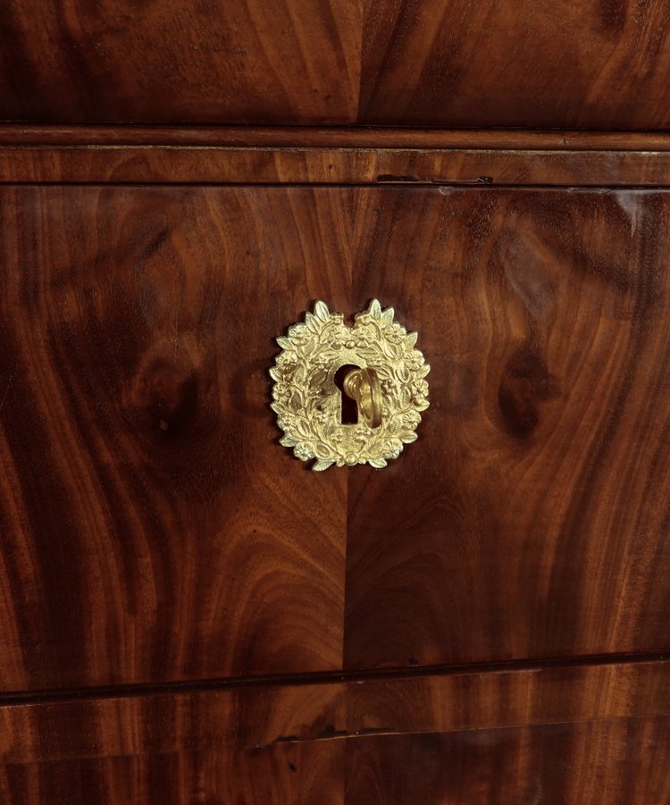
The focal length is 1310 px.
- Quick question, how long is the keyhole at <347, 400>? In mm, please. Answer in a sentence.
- Lengthwise, the keyhole at <347, 400> comes in at around 21 millimeters.
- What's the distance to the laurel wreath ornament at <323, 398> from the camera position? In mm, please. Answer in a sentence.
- The depth of the laurel wreath ornament at <323, 398> is 462 millimeters.
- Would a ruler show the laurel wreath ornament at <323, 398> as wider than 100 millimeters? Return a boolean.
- False
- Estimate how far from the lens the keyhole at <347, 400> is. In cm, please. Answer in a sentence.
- The estimated depth of the keyhole at <347, 400> from the camera is 46 centimeters.
